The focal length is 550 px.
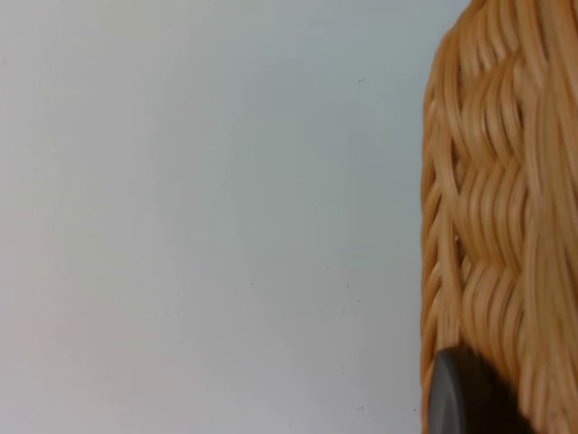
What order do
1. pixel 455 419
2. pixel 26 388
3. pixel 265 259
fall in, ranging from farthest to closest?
pixel 265 259
pixel 26 388
pixel 455 419

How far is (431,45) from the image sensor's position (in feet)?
1.15

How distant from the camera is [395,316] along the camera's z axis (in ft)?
1.00

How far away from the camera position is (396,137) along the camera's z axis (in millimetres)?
328

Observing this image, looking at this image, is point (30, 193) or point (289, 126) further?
point (289, 126)

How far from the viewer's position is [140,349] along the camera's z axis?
0.823 ft

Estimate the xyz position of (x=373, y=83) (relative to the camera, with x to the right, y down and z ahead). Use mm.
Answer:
(48, -85, 328)

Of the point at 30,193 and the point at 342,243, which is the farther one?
the point at 342,243

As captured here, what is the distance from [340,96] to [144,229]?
0.14 metres

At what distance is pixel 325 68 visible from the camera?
31.7 centimetres

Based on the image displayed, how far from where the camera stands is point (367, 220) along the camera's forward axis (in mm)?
310

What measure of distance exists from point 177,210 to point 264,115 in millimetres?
72

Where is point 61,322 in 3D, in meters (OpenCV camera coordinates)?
(-0.099, 0.041, 0.240)

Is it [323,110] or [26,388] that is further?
[323,110]

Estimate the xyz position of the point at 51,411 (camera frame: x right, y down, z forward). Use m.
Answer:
(-0.100, 0.077, 0.232)

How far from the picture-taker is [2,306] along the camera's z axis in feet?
0.76

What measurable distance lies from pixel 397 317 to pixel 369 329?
19mm

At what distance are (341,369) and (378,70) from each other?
17.4 centimetres

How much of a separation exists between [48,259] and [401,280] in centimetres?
18.2

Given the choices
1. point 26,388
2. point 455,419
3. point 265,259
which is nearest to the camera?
point 455,419

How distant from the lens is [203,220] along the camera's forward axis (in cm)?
27.3

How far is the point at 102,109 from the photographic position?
0.26 metres

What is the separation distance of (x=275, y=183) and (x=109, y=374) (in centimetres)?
12.3
